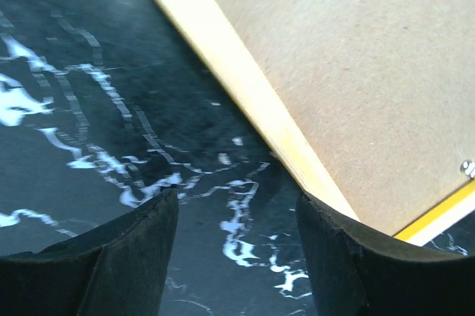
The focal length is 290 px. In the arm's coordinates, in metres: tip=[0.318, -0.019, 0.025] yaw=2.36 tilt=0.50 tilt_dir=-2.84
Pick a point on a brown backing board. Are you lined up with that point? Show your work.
Brown backing board: at (394, 72)
Going straight down, the gripper lands at: (232, 187)
Offset right in the picture ≈ 0.086 m
Offset up in the picture ≈ 0.060 m
Picture right, in the arm's axes = (cos(yaw), sin(yaw)) = (cos(2.36), sin(2.36)) = (-0.710, 0.704)
Picture up, in the arm's axes = (-sin(yaw), cos(yaw)) = (-0.704, -0.710)
Move = offset right * picture right + offset up * picture up = 0.086 * (-0.710, 0.704) + 0.060 * (-0.704, -0.710) = (-0.103, 0.018) m
Target = tip + move = (0.318, -0.019) + (-0.103, 0.018) = (0.215, -0.001) m
Distance to move = sqrt((-0.103)^2 + 0.018^2) = 0.105 m
Lined up (within 0.02 m)? 0.105 >= 0.02, so no
